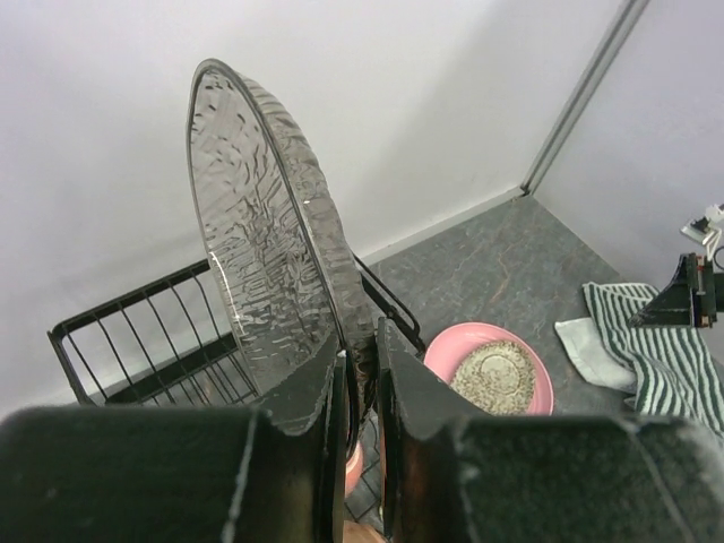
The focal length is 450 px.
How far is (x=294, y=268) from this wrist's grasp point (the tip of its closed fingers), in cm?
5.4

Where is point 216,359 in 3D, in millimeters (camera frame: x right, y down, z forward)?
(-209, 118, 609)

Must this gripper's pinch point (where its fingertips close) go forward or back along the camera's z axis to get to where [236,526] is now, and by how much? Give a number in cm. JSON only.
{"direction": "back", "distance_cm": 11.2}

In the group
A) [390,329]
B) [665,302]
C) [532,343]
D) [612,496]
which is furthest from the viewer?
[532,343]

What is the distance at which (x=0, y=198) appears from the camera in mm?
367

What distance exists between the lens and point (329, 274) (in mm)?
118

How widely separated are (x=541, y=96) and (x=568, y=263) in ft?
1.047

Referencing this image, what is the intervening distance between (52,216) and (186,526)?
18.60 inches

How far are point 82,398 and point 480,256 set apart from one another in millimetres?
674

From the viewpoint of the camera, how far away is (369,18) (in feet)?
1.498

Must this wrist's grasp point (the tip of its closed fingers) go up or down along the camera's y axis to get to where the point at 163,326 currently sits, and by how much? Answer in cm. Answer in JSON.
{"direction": "down", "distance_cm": 5.4}

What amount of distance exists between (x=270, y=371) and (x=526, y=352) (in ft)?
1.876

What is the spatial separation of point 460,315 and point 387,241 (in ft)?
0.627

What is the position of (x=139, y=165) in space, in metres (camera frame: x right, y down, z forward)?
(-0.219, -0.103, 0.422)

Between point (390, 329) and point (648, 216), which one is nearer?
point (390, 329)

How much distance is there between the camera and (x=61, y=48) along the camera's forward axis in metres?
0.318

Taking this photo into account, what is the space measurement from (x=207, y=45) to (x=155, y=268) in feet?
0.888

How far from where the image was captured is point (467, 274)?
81.3 centimetres

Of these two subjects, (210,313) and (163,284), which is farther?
(210,313)

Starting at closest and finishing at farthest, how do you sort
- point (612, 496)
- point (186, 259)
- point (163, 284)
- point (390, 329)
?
point (612, 496)
point (390, 329)
point (163, 284)
point (186, 259)

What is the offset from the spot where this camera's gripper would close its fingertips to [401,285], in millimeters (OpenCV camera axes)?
(58, 3, 622)

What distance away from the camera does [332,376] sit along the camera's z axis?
0.097 m

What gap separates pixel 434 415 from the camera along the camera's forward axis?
0.072m

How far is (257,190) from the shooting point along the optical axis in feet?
0.616

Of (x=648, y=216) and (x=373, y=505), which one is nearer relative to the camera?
(x=373, y=505)

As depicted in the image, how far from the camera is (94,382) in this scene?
58.6 centimetres

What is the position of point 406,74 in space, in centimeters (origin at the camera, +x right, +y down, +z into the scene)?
(4.7, -24.7, 54.6)
